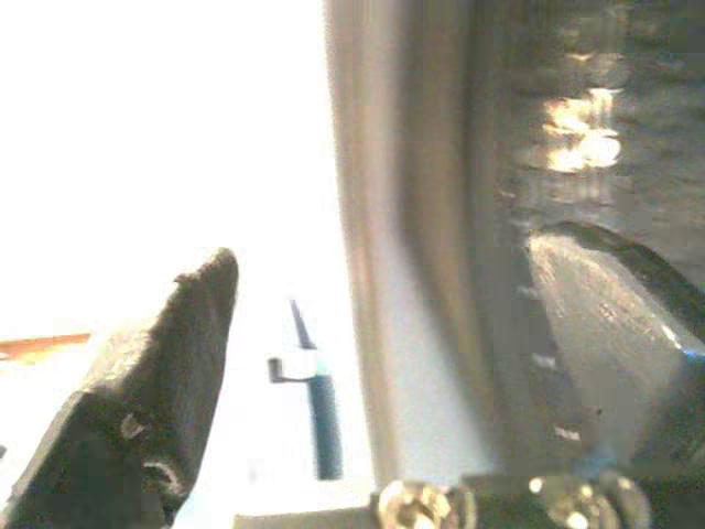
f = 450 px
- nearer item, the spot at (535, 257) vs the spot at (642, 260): the spot at (642, 260)
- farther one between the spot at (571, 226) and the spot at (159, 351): the spot at (571, 226)
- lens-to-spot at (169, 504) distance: 68 mm
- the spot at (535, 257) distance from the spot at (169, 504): 85 mm
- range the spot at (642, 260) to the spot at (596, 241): 9 mm
